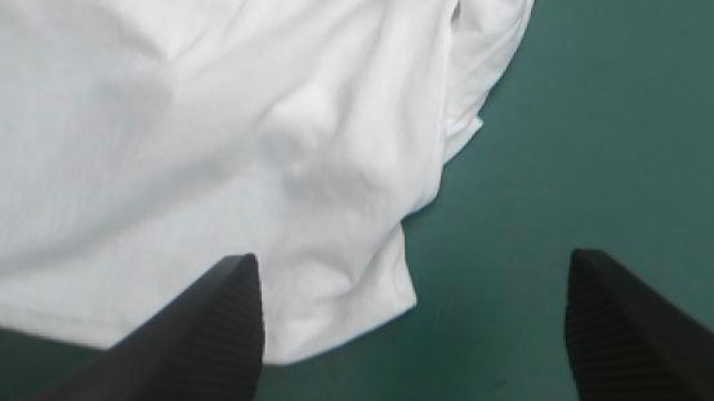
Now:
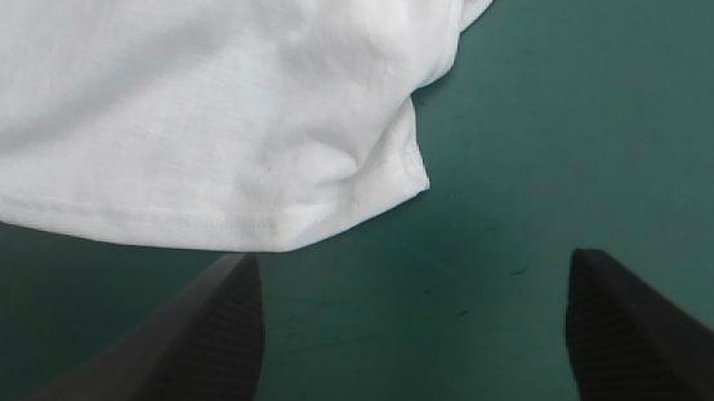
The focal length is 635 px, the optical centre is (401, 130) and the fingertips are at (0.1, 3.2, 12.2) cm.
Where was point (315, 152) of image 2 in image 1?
[313, 271]
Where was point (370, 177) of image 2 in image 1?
[363, 294]
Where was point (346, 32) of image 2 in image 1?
[343, 167]
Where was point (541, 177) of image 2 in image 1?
[519, 294]
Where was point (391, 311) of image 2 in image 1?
out of view
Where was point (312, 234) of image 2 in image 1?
[310, 347]
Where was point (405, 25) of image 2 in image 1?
[395, 161]
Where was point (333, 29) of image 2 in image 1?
[331, 163]
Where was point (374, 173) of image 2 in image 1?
[367, 291]
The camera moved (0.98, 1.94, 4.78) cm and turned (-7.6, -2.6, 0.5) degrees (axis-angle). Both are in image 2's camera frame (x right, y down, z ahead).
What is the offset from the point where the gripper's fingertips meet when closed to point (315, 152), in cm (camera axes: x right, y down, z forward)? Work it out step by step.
Same point in image 1: (313, 271)
Lens distortion: small
Without the rotation = (313, 271) rotated by (7.6, 2.6, -0.5) degrees = (345, 185)
Disparity in y = 185 - 152 = 33 px
Pixels from centre = 185 - 130 = 55 px
Depth = (focal length * move down - pixels from centre * move ahead) / disparity = (635 * 1.94 - 55 * 4.78) / 33 = (1231.9 - 262.9) / 33 = 969 / 33 = 29.4 cm
Right of the camera = (x - centre x) * depth / focal length = (315 - 401) * 29.4 / 635 = -4.0 cm
Down from the camera = (y - centre y) * depth / focal length = (152 - 130) * 29.4 / 635 = 1.0 cm
Offset = (right, down, depth) - fingertips = (-4.0, 1.0, 29.4) - (0.1, 3.2, 12.2) = (-4.1, -2.2, 17.2) cm
Between the fingers? no
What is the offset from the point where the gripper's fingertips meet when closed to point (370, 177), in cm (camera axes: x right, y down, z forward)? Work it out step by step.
Same point in image 1: (363, 294)
Lens distortion: small
Without the rotation = (363, 294) rotated by (7.6, 2.6, -0.5) degrees = (394, 207)
Disparity in y = 207 - 177 = 30 px
Pixels from centre = 207 - 130 = 77 px
Depth = (focal length * move down - pixels from centre * move ahead) / disparity = (635 * 1.94 - 77 * 4.78) / 30 = (1231.9 - 368.06) / 30 = 863.84 / 30 = 28.8 cm
Right of the camera = (x - centre x) * depth / focal length = (370 - 401) * 28.8 / 635 = -1.4 cm
Down from the camera = (y - centre y) * depth / focal length = (177 - 130) * 28.8 / 635 = 2.1 cm
Offset = (right, down, depth) - fingertips = (-1.4, 2.1, 28.8) - (0.1, 3.2, 12.2) = (-1.5, -1.1, 16.6) cm
Between the fingers? no
